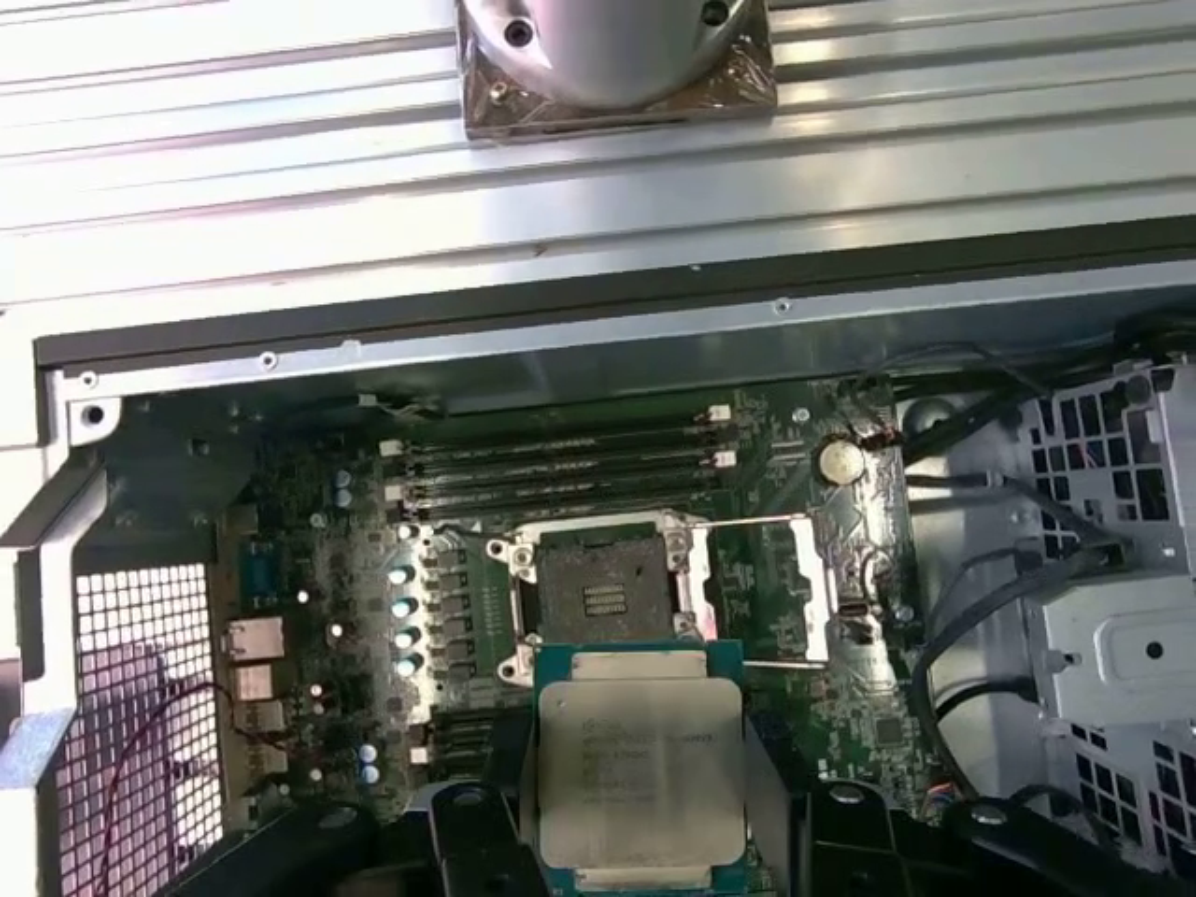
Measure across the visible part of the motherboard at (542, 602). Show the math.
Physical size ≈ 30.5 cm
Opposite edges: (233, 608), (913, 596)
Size in the image = √((913 - 233)² + (608 - 596)²) = 680 px
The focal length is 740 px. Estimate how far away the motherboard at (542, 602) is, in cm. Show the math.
Depth = focal length × physical size / size in the image = 740 × 30.5 / 680 = 33.2 cm
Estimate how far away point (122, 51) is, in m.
0.38
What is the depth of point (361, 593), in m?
0.34
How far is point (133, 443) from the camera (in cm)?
22.6
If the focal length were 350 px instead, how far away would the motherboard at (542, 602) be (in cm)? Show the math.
Depth = focal length × physical size / size in the image = 350 × 30.5 / 680 = 15.7 cm
